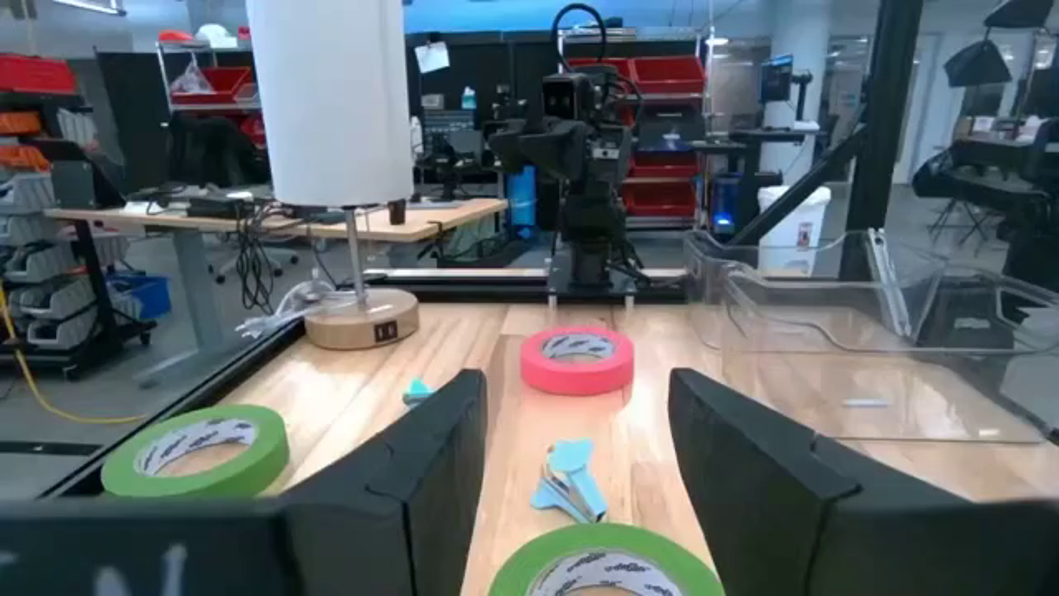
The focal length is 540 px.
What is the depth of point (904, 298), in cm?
63.6
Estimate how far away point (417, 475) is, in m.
0.06
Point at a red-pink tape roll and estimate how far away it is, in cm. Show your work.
Position in the image: (560, 378)
Endpoints: (522, 360), (632, 360)
Span in the image = 632 - 522 = 110 px
Physical span ≈ 10.9 cm
Distance = focal length * physical span / span in the image = 540 * 10.9 / 110 = 53.5 cm
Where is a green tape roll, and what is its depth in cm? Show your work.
Position in the image: (249, 424)
Endpoints: (116, 451), (288, 451)
Span in the image = 288 - 116 = 172 px
Physical span ≈ 12.5 cm
Distance = focal length * physical span / span in the image = 540 * 12.5 / 172 = 39.2 cm
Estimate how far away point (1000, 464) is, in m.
0.40
